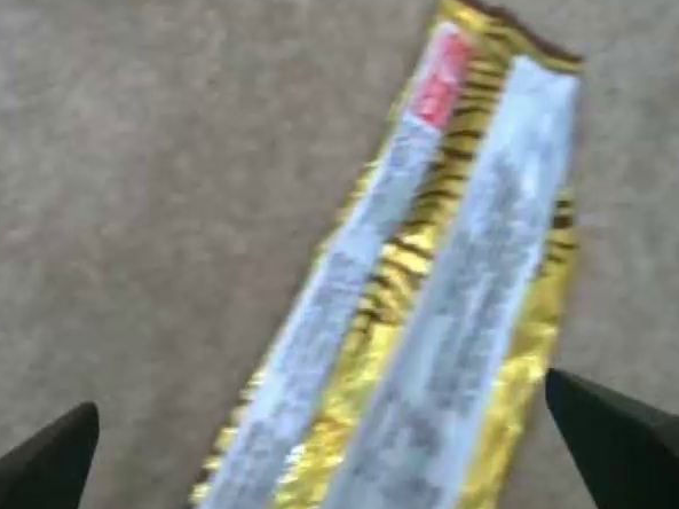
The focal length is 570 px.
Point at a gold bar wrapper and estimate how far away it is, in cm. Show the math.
Location: (388, 392)
Endpoints: (262, 359), (502, 481)
Span in the image = √((502 − 262)² + (481 − 359)²) = 269 px
Actual span ≈ 7.1 cm
Distance = focal length × actual span / span in the image = 570 × 7.1 / 269 = 15.0 cm
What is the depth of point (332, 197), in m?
0.175
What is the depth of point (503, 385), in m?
0.159
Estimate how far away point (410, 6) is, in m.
0.195
